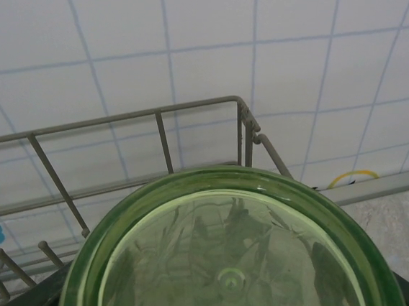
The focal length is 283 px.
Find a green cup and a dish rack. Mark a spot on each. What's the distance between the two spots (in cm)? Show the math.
Green cup: at (228, 262), depth ≈ 8.6 cm
Dish rack: at (161, 125), depth ≈ 23.0 cm
Gap in the image plane ≈ 7.3 cm
Depth gap = 23.0 - 8.6 = 14.4 cm
Total distance = √(gap in the image plane² + depth gap²) = √(7.3² + 14.4²) = 16.1 cm
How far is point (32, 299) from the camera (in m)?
0.064
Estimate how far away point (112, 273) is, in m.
0.068
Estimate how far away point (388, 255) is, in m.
0.280
